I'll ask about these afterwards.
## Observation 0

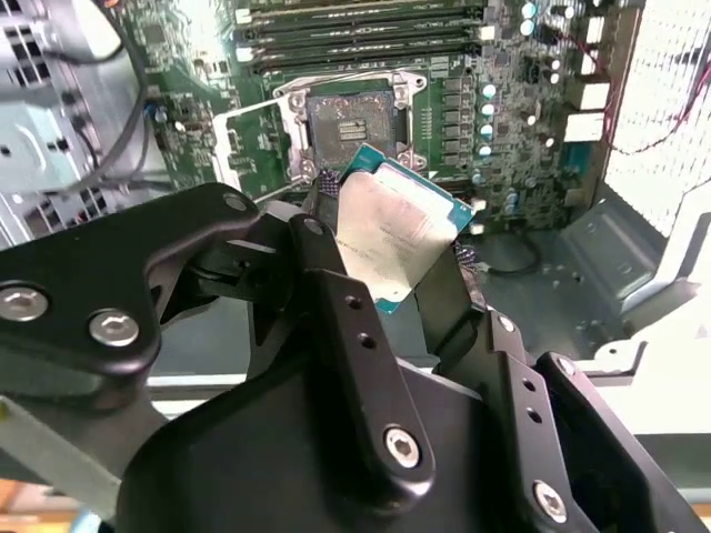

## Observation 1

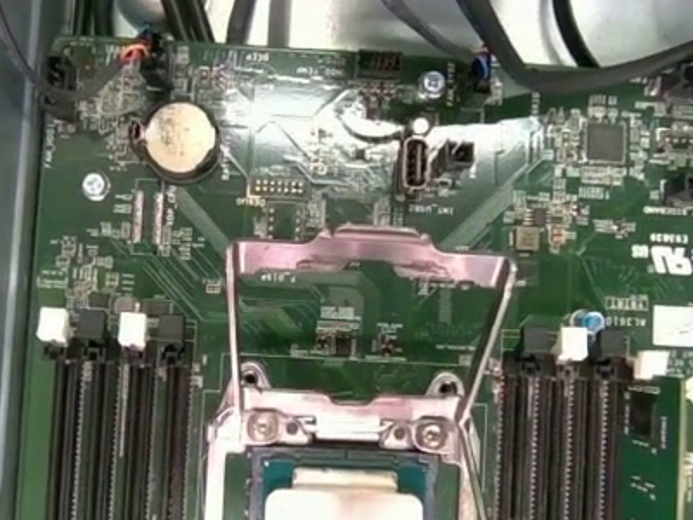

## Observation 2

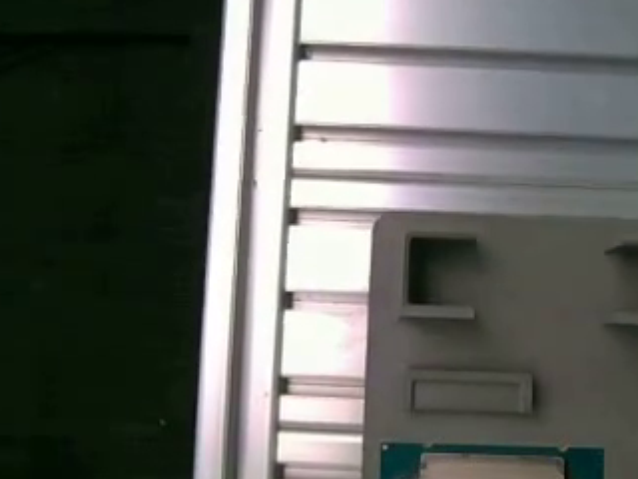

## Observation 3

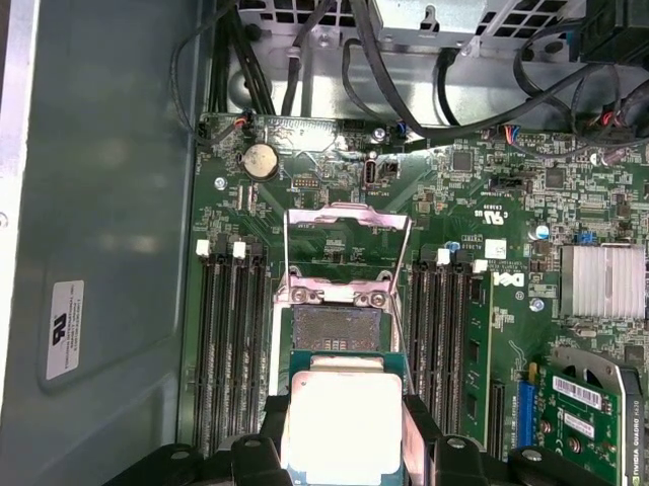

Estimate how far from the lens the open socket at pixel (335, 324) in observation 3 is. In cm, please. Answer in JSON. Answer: {"answer_cm": 23.7}
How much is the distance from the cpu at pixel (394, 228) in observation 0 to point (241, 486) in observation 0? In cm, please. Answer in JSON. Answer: {"answer_cm": 10.1}
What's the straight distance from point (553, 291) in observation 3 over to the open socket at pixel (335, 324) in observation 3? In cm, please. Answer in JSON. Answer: {"answer_cm": 13.4}
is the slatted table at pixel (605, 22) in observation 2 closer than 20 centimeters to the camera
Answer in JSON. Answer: {"answer": false}
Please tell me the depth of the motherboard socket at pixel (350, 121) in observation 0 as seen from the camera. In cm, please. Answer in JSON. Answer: {"answer_cm": 30.5}
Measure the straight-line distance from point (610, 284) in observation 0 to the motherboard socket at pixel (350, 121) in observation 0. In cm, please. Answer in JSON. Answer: {"answer_cm": 19.2}
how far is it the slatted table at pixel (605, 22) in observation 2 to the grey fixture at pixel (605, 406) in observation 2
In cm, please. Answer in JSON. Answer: {"answer_cm": 18.3}
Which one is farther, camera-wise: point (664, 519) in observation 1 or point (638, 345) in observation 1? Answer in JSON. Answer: {"answer": "point (638, 345) in observation 1"}
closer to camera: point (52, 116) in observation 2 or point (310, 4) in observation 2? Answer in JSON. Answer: {"answer": "point (310, 4) in observation 2"}
